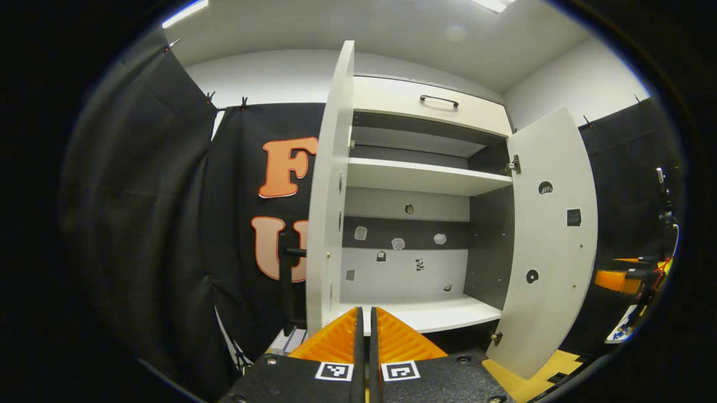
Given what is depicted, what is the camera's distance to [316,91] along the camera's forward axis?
0.72 metres

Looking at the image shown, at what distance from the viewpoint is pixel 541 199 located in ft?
0.60

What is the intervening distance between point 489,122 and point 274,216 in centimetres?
46.7

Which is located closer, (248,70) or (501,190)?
(501,190)

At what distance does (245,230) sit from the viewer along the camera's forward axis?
426 mm

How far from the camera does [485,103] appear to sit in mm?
264

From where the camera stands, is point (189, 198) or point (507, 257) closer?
point (507, 257)

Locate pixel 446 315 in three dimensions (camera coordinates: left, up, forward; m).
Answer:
(-0.131, -0.195, 0.249)

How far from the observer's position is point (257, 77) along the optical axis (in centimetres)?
72.2

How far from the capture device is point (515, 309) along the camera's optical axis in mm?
182

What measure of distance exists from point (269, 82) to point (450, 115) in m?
0.85

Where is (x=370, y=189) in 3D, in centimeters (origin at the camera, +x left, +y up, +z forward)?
(-2.1, 2.5, 37.0)

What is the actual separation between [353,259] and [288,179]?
25.1 centimetres

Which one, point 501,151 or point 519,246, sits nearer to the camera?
point 519,246

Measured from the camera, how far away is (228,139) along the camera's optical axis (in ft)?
1.41

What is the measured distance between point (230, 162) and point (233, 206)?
122 mm

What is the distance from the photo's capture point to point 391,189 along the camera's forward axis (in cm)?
37.2

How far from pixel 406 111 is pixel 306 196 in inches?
11.78

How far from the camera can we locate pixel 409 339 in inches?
3.11

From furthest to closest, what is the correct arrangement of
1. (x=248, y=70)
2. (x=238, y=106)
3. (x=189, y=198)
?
1. (x=248, y=70)
2. (x=238, y=106)
3. (x=189, y=198)

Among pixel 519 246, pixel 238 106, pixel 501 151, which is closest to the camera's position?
pixel 519 246

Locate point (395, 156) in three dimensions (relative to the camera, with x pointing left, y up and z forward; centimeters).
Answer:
(-6.7, 9.4, 37.1)

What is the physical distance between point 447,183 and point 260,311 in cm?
52.8
